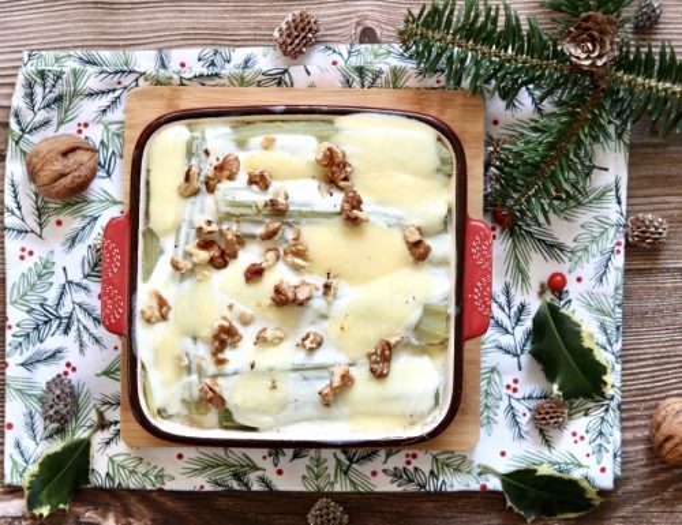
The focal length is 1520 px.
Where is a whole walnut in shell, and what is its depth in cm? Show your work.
Location: (62, 167)
Endpoints: (29, 175), (96, 157)
Apparent span = √((96 - 29)² + (175 - 157)²) = 69 px
Real span ≈ 4.4 cm
Depth = focal length · real span / apparent span = 1520 · 4.4 / 69 = 96.9 cm
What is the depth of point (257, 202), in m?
0.90
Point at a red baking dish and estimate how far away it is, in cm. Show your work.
Location: (128, 282)
Endpoints: (101, 293), (488, 280)
Apparent span = √((488 - 101)² + (293 - 280)²) = 387 px
Real span ≈ 23.1 cm
Depth = focal length · real span / apparent span = 1520 · 23.1 / 387 = 90.7 cm
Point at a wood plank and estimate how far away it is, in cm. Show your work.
Location: (367, 98)
Endpoints: (143, 87), (479, 341)
Apparent span = √((479 - 143)² + (341 - 87)²) = 421 px
Real span ≈ 26.5 cm
Depth = focal length · real span / apparent span = 1520 · 26.5 / 421 = 95.7 cm
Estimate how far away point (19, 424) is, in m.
0.98
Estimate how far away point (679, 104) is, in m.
0.91
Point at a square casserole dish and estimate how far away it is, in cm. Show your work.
Location: (333, 284)
Endpoints: (104, 287), (488, 267)
Apparent span = √((488 - 104)² + (287 - 267)²) = 385 px
Real span ≈ 22.7 cm
Depth = focal length · real span / apparent span = 1520 · 22.7 / 385 = 89.6 cm
